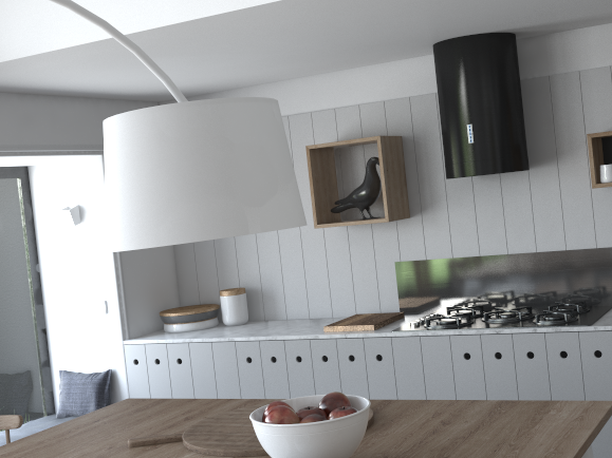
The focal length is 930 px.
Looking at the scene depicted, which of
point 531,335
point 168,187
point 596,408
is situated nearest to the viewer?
point 168,187

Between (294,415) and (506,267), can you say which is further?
(506,267)

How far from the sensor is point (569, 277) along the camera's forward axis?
472 cm

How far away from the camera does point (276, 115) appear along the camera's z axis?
2.05m

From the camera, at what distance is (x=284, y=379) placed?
4.91 metres

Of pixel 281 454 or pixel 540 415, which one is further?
pixel 540 415

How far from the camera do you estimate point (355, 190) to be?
505cm

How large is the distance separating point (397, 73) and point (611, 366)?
1.96m

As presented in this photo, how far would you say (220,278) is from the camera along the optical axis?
5742mm

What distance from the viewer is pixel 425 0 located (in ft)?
11.5

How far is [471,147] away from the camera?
14.7 feet

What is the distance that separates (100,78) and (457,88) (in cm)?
175

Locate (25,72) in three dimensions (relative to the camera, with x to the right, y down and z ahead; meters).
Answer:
(-1.25, -0.70, 4.20)

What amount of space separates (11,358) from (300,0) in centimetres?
316

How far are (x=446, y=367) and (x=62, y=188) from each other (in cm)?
253

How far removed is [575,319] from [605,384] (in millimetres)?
340

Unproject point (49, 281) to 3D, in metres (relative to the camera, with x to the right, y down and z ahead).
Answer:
(-1.54, 0.31, 5.66)

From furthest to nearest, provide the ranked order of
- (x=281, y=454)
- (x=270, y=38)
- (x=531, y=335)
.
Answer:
(x=531, y=335) → (x=270, y=38) → (x=281, y=454)

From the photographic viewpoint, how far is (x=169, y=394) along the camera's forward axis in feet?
17.3

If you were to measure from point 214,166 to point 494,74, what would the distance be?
282 cm

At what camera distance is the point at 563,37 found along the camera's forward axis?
465 centimetres

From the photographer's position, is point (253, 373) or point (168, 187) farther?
point (253, 373)

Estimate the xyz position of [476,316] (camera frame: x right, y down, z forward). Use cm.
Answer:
(87, 45, 476)
